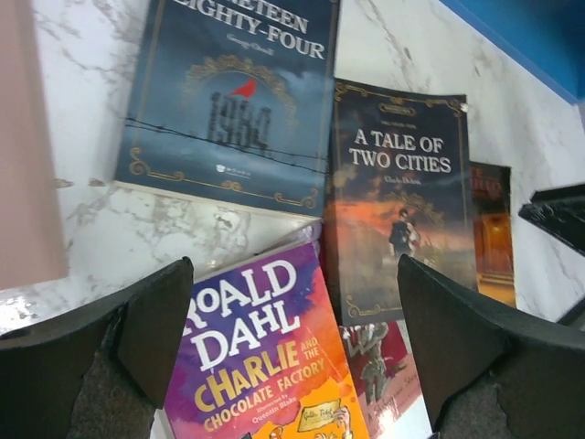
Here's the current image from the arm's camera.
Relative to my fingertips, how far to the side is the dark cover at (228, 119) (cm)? 5 cm left
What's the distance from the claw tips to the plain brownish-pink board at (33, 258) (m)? approximately 0.15 m
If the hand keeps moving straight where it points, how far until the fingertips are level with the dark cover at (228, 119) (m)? approximately 0.14 m
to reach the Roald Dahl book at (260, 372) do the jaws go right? no
